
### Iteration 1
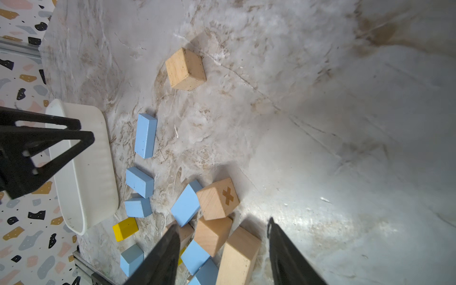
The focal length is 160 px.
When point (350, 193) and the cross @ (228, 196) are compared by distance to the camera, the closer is point (350, 193).
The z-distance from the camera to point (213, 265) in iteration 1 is 8 inches.
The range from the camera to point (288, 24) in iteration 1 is 5 inches.

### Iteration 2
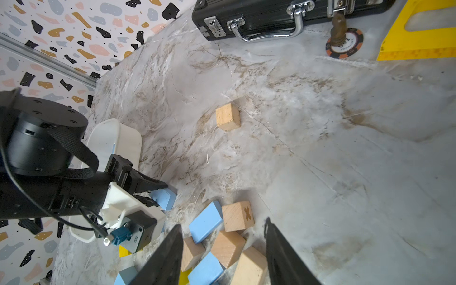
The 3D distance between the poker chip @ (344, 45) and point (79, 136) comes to 13 inches.
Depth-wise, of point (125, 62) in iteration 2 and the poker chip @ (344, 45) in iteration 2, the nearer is the poker chip @ (344, 45) in iteration 2.
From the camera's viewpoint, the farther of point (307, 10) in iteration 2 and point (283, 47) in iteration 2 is point (283, 47) in iteration 2.
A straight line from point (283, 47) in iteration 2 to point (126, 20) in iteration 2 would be 21 inches long.
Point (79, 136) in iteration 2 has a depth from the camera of 7 inches.
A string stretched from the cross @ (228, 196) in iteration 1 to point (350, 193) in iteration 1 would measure 4 inches.
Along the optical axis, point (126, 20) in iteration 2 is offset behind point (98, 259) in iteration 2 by 5 inches.
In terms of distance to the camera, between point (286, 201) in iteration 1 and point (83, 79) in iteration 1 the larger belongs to point (83, 79) in iteration 1.
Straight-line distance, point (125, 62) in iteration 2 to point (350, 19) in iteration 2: 26 inches.
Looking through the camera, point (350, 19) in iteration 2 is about 8 inches away.
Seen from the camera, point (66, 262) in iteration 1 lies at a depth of 24 inches.
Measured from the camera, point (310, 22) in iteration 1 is 5 inches away.
